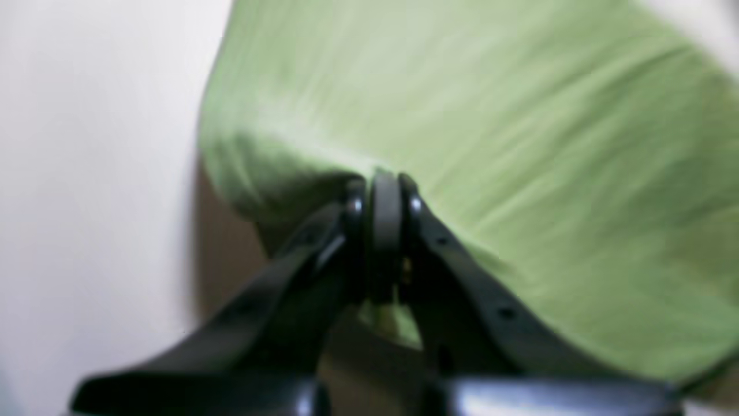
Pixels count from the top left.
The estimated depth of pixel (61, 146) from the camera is 20.9 centimeters.
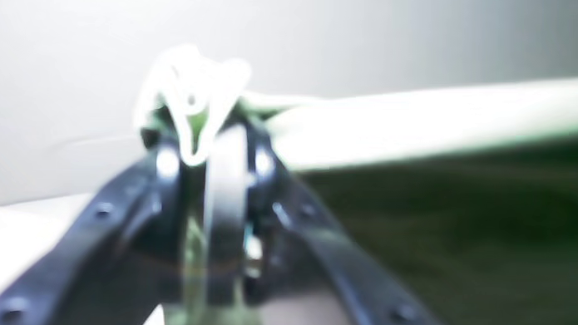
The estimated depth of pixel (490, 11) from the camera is 47.9 centimeters.
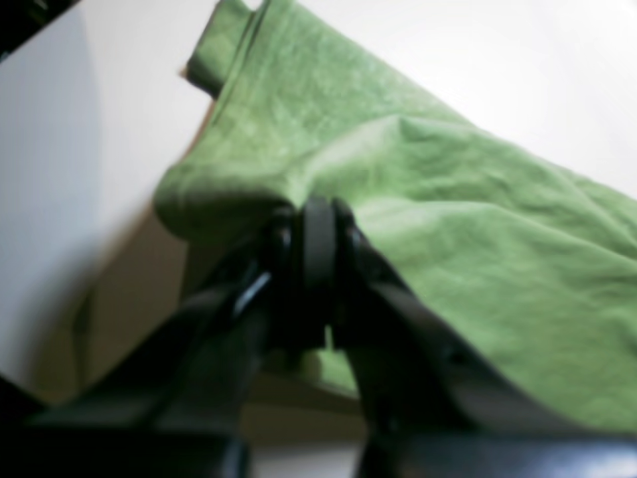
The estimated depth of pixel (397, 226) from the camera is 22.0 centimeters.
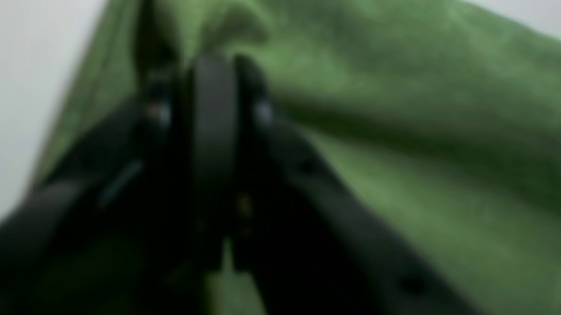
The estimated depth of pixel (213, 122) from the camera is 9.5 centimeters.
